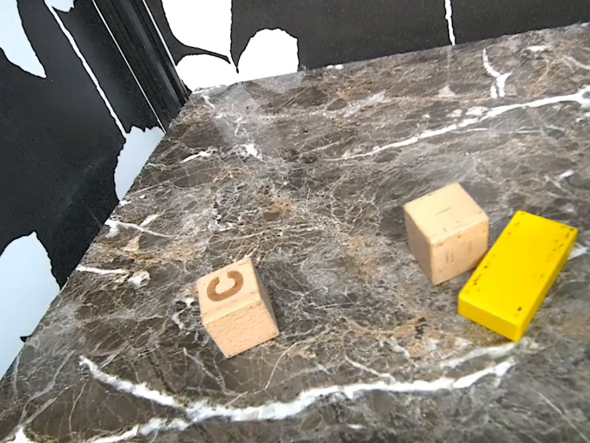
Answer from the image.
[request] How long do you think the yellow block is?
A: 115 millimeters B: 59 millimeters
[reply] B
